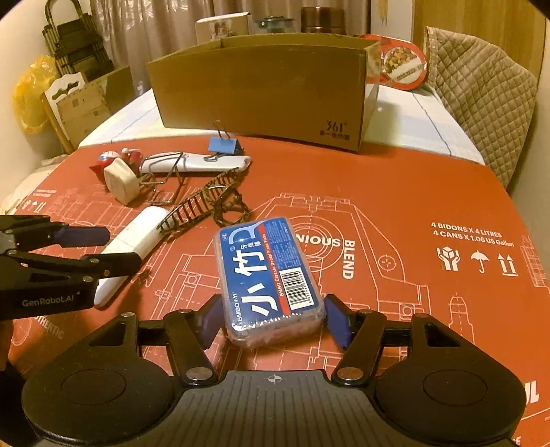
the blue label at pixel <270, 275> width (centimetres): 4.3
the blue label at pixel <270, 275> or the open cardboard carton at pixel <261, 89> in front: blue label
